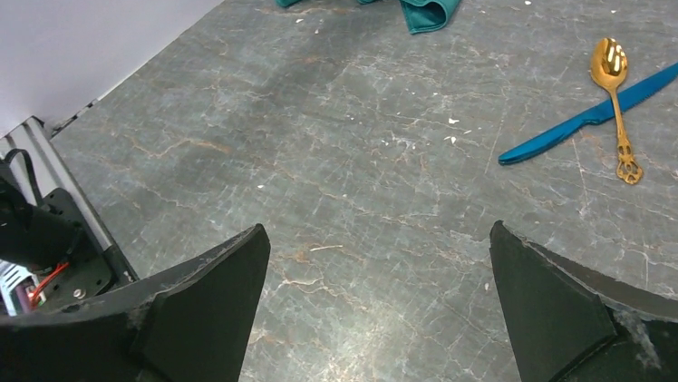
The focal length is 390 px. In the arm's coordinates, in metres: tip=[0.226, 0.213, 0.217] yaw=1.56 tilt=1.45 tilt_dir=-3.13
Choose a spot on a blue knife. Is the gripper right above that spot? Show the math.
Blue knife: at (599, 114)
Spot straight below the gripper: (439, 339)
Offset right in the image ≈ 0.175 m
Offset up in the image ≈ 0.198 m
Image right, in the arm's axes = (cos(yaw), sin(yaw)) = (cos(1.56), sin(1.56)) = (0.011, 1.000)
Image up, in the arm's axes = (-sin(yaw), cos(yaw)) = (-1.000, 0.011)
Move = offset right × image right + offset up × image up = 0.175 × (0.011, 1.000) + 0.198 × (-1.000, 0.011) = (-0.196, 0.177) m
New position = tip + move = (0.226, 0.213) + (-0.196, 0.177) = (0.030, 0.390) m
Distance to move = √((-0.196)² + 0.177²) = 0.264 m
Lined up (within 0.02 m)? 0.264 ≥ 0.02, so no
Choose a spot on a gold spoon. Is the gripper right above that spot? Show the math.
Gold spoon: at (609, 58)
Spot straight below the gripper: (439, 339)
Offset right in the image ≈ 0.196 m
Offset up in the image ≈ 0.253 m
Image right, in the arm's axes = (cos(yaw), sin(yaw)) = (cos(1.56), sin(1.56)) = (0.011, 1.000)
Image up, in the arm's axes = (-sin(yaw), cos(yaw)) = (-1.000, 0.011)
Move = offset right × image right + offset up × image up = 0.196 × (0.011, 1.000) + 0.253 × (-1.000, 0.011) = (-0.251, 0.199) m
New position = tip + move = (0.226, 0.213) + (-0.251, 0.199) = (-0.025, 0.412) m
Distance to move = √((-0.251)² + 0.199²) = 0.320 m
Lined up (within 0.02 m)? 0.320 ≥ 0.02, so no
